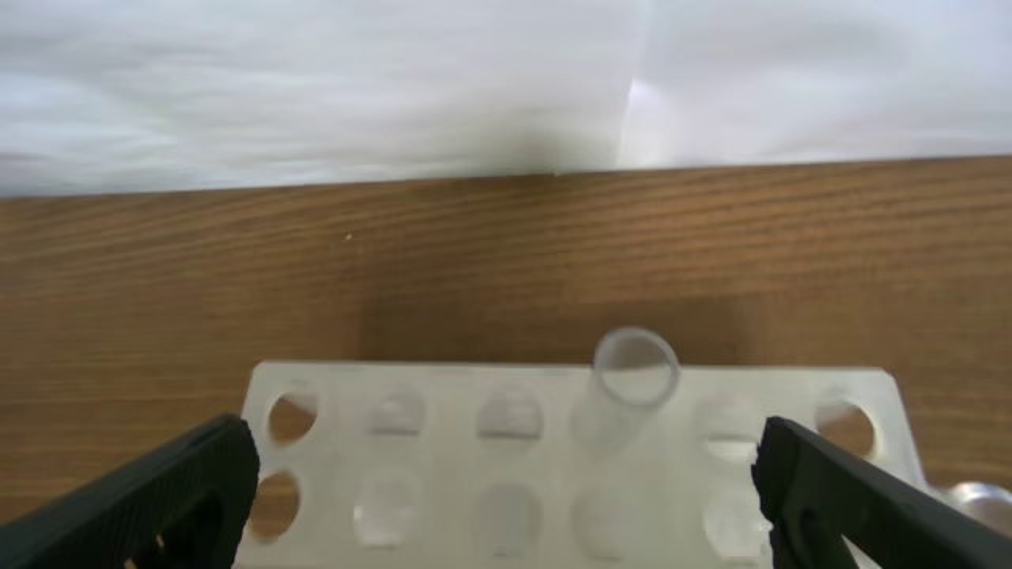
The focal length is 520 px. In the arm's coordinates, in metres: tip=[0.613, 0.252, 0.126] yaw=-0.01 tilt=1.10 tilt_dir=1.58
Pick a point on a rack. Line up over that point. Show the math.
Rack: at (473, 473)
Where the gripper would land: (524, 479)
Error right in the image: about -0.014 m
Error up in the image: about 0.001 m
Image right, in the arm's axes = (cos(yaw), sin(yaw)) = (cos(-0.01), sin(-0.01)) = (1.000, -0.010)
Image up, in the arm's axes = (-sin(yaw), cos(yaw)) = (0.010, 1.000)
Move = error right * image right + error up * image up = -0.014 * (1.000, -0.010) + 0.001 * (0.010, 1.000) = (-0.014, 0.001) m
New position = tip + move = (0.613, 0.252) + (-0.014, 0.001) = (0.599, 0.253) m
Length of the move = sqrt((-0.014)^2 + 0.001^2) = 0.014 m
Lined up before moving (within 0.02 m)? 0.014 < 0.02, so yes
